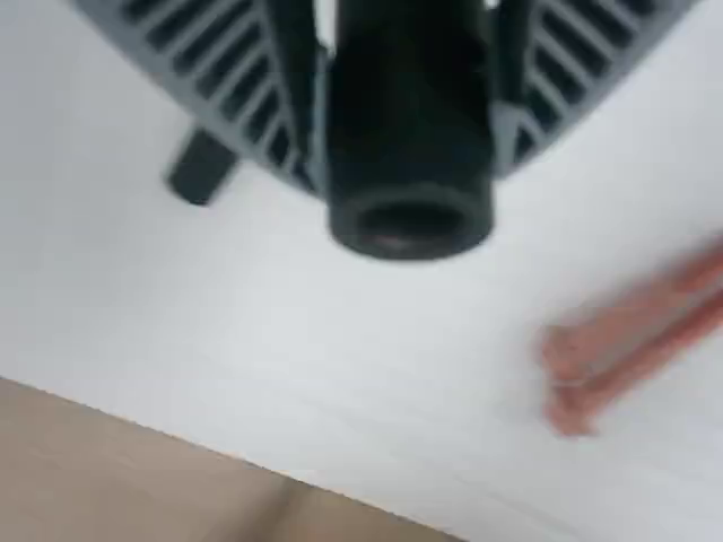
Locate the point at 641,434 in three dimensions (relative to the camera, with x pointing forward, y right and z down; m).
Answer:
(0.281, 0.156, 0.093)

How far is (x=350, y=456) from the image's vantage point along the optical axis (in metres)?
0.295

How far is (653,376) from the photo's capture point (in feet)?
0.967

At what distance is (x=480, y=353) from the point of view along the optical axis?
1.029 ft

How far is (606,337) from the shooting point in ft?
1.011

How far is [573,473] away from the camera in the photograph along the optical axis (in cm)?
27.6

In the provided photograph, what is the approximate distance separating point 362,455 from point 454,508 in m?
0.057

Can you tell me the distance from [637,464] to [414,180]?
27.0cm

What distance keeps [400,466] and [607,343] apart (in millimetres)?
142

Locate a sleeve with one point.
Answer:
[409,192]

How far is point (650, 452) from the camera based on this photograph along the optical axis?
0.276 m

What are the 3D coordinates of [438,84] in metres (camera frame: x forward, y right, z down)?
(0.082, 0.013, -0.029)

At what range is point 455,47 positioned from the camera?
0.085 metres

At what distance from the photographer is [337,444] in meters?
0.299
